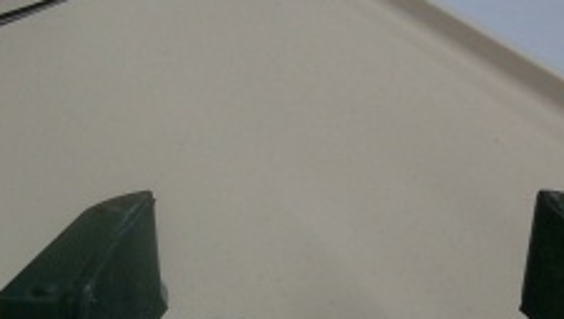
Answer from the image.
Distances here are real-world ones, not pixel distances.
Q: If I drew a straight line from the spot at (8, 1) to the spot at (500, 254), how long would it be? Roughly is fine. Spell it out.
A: thirty centimetres
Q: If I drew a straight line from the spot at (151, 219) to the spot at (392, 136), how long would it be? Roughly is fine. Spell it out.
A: fourteen centimetres
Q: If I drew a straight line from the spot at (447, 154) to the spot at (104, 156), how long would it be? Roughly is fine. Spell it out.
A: fourteen centimetres
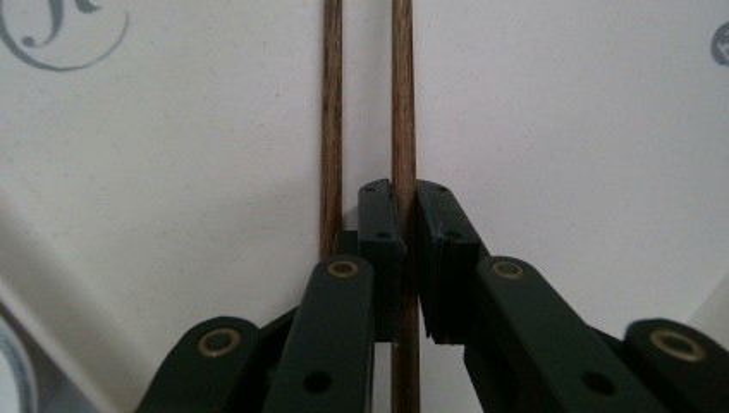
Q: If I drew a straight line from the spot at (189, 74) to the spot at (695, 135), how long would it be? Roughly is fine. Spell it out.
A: twenty centimetres
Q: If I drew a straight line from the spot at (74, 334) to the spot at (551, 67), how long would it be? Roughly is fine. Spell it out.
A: seventeen centimetres
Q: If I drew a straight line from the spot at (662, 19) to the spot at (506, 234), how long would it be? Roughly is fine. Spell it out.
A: twelve centimetres
